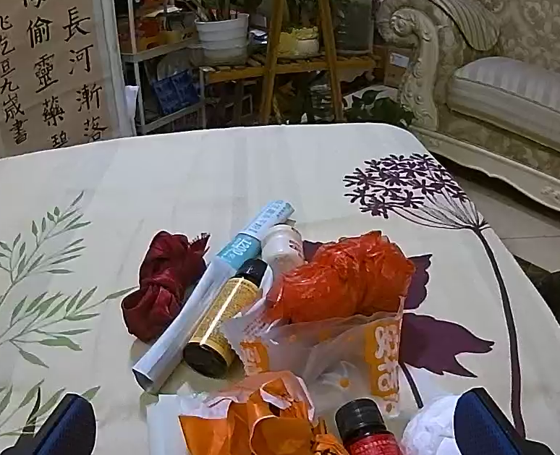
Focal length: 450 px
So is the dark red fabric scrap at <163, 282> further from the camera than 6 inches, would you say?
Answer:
Yes.
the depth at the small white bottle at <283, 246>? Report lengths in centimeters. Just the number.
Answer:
25.8
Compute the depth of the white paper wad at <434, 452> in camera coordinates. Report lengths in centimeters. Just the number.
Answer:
13.9
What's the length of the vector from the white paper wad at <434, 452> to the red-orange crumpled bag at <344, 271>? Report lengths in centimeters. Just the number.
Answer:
9.2
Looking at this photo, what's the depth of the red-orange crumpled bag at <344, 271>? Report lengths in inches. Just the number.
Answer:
8.0
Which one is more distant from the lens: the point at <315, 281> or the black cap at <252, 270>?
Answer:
black cap at <252, 270>
